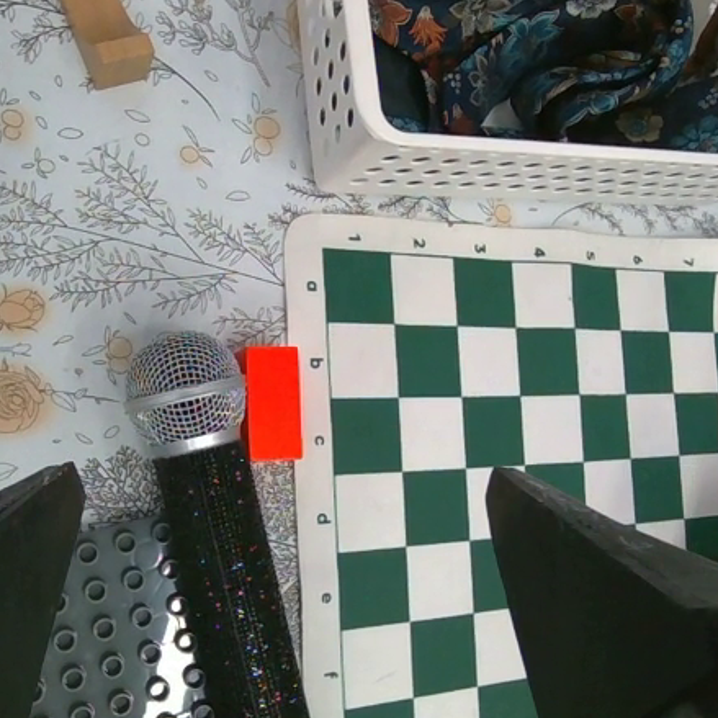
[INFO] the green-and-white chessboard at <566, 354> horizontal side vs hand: right
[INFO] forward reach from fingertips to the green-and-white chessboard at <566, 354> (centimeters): 19
